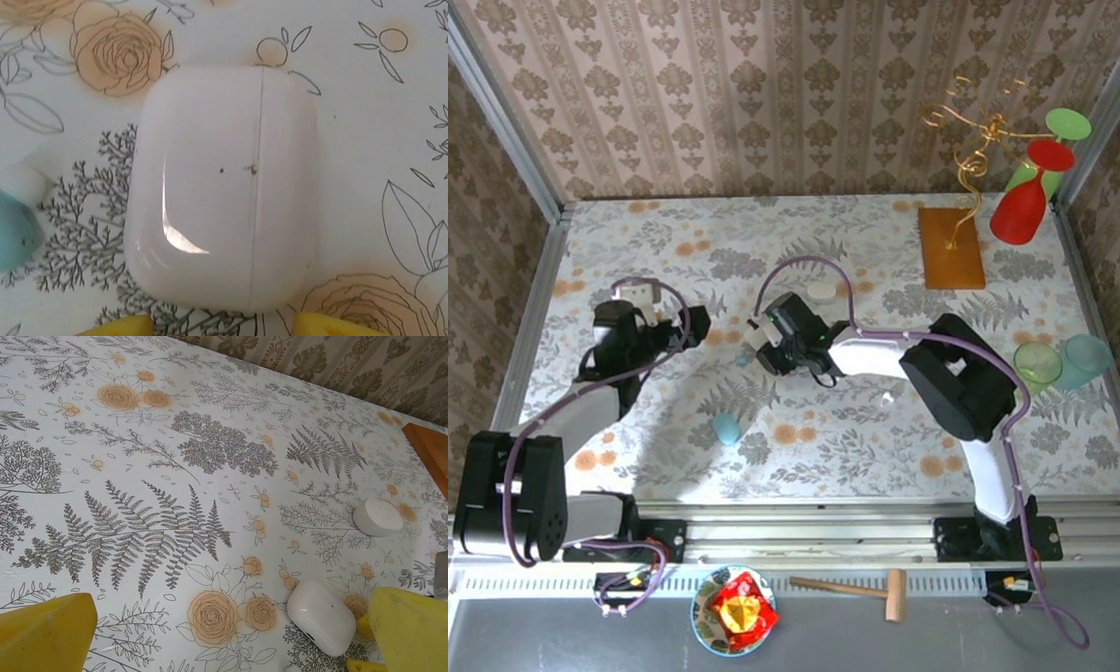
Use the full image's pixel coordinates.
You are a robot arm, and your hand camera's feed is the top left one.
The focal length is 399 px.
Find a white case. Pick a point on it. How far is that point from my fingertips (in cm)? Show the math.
Where the fingertips would meet: pixel (223, 333), depth ≈ 9.3 cm
White case: pixel (220, 187), depth ≈ 8.9 cm
Ahead = object depth − fingertip depth = 8.9 − 9.3 = -0.4 cm
Right of the fingertips ≈ -0.1 cm
Down from the fingertips ≈ -3.4 cm
Total distance = √(ahead² + right² + down²) = √((-0.4)² + (-0.1)² + (-3.4)²) = 3.4 cm
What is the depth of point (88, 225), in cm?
10.7
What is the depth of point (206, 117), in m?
0.096
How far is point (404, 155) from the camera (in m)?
0.111
